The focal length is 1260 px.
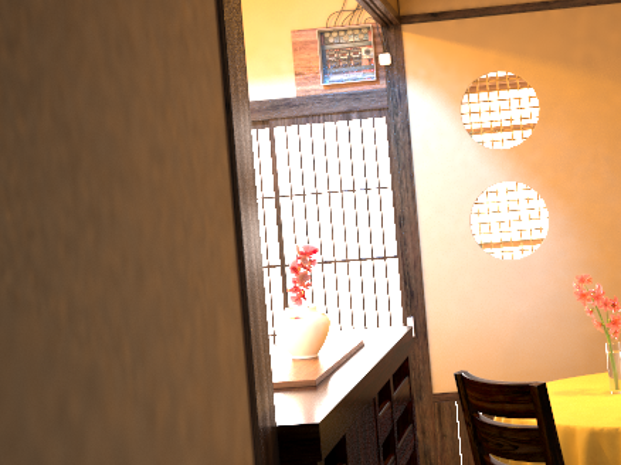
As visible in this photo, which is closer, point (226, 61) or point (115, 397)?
point (115, 397)

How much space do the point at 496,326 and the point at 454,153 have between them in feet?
3.14

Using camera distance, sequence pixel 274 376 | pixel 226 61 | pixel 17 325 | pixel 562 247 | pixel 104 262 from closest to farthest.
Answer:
1. pixel 17 325
2. pixel 104 262
3. pixel 226 61
4. pixel 274 376
5. pixel 562 247

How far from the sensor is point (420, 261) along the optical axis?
22.2ft

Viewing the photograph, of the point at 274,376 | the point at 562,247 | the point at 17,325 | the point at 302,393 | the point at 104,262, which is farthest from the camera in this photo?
the point at 562,247

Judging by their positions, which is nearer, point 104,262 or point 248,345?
point 104,262

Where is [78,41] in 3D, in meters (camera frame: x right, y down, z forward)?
(-0.36, -0.30, 1.99)

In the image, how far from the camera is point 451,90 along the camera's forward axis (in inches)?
265

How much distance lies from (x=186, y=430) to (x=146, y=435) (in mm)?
230

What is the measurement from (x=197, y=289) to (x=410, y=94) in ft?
14.4

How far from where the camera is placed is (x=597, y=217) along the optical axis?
6.60 meters

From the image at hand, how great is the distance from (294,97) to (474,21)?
1061 millimetres

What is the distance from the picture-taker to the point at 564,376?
21.9 feet

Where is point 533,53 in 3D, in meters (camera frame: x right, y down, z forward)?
(1.20, -0.96, 6.63)

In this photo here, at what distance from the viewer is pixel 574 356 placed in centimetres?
665

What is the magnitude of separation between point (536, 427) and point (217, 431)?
1.20 m

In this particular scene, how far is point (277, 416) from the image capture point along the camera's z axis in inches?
126

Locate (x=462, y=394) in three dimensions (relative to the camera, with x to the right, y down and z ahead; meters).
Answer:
(0.46, 0.49, 3.78)

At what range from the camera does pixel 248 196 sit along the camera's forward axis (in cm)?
297

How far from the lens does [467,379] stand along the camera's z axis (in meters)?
3.72

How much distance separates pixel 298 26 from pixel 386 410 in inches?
121

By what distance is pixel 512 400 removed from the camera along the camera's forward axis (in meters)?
3.51

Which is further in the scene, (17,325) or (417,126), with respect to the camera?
(417,126)
